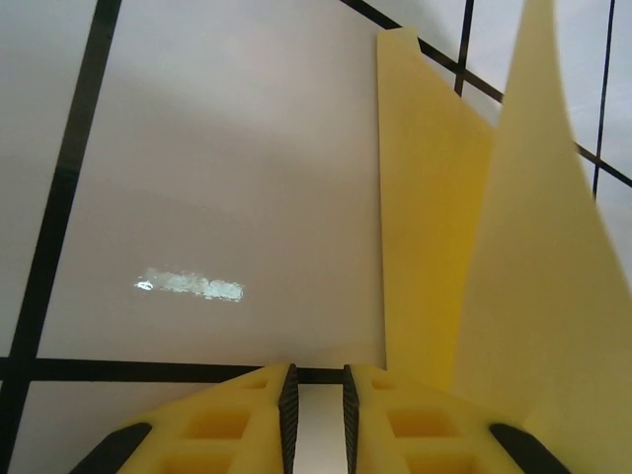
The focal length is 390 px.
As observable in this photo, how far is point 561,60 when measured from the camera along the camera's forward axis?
163mm

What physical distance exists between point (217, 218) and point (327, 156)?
0.03 meters

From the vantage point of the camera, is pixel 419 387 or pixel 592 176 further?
pixel 592 176

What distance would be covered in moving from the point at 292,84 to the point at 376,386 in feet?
0.24

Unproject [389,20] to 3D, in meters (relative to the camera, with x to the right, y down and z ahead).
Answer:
(0.022, -0.064, 0.112)

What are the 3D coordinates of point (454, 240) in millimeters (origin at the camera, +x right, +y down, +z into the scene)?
(46, 0, 127)

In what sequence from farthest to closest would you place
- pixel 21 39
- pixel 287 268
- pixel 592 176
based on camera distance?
pixel 592 176 > pixel 287 268 > pixel 21 39

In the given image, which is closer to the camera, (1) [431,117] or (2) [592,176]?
(1) [431,117]

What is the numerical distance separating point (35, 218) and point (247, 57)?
5.5 cm

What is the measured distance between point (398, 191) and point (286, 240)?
39 millimetres

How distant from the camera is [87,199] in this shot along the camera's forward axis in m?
0.07

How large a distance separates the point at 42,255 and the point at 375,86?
90mm

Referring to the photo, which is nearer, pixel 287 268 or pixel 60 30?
pixel 60 30

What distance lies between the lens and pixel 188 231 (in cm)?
8.3

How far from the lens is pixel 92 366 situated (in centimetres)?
7.3

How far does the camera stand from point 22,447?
0.223ft

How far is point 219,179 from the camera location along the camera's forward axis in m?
0.09

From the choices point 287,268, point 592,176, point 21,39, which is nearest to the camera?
point 21,39

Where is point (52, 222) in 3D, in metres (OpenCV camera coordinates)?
(-0.047, -0.003, 0.070)

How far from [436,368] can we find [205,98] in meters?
0.10

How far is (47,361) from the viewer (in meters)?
0.07

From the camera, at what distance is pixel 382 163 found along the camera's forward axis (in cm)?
11.1

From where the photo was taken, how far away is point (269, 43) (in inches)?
3.64
